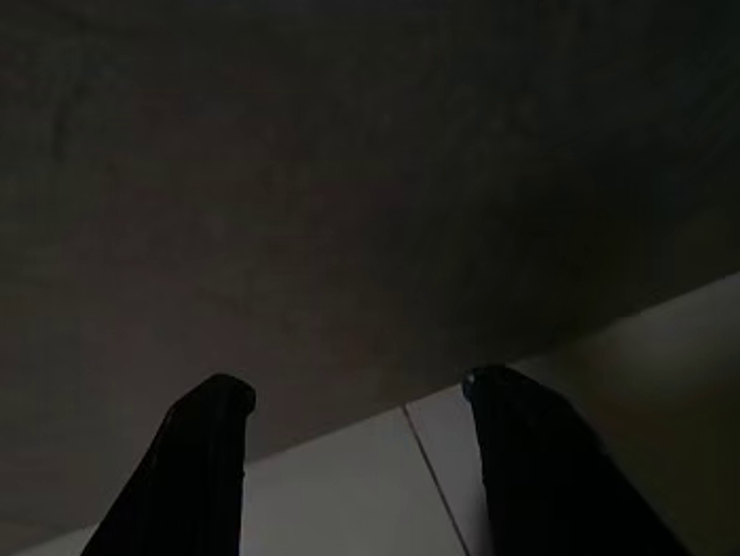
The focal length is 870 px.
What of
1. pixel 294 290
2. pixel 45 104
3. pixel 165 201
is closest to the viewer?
pixel 45 104

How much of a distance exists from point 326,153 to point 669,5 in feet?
0.363

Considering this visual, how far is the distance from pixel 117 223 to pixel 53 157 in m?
0.042

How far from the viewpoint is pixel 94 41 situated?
6.95 inches

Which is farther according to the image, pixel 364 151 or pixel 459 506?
pixel 459 506

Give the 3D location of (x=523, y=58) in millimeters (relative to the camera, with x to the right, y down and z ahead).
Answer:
(44, -64, 257)

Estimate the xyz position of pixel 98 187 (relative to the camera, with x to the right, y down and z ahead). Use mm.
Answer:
(-73, -25, 225)

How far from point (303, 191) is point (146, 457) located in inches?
7.52

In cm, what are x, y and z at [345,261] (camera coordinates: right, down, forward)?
(-1.0, -0.7, 34.3)

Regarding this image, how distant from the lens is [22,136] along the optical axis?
194mm

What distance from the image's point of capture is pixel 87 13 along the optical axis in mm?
169

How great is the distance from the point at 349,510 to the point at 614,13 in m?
0.506

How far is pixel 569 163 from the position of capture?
0.345 metres

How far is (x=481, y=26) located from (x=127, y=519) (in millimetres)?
186

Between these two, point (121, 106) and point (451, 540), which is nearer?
point (121, 106)

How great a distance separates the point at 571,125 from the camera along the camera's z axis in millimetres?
313

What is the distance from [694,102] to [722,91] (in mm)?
11

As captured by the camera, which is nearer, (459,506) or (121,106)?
(121,106)

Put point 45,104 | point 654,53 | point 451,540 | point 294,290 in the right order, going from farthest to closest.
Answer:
1. point 451,540
2. point 294,290
3. point 654,53
4. point 45,104

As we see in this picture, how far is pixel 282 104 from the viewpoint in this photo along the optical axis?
0.742 feet

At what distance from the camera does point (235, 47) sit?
7.79 inches

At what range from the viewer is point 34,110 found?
0.187m

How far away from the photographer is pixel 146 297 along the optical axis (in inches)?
11.78
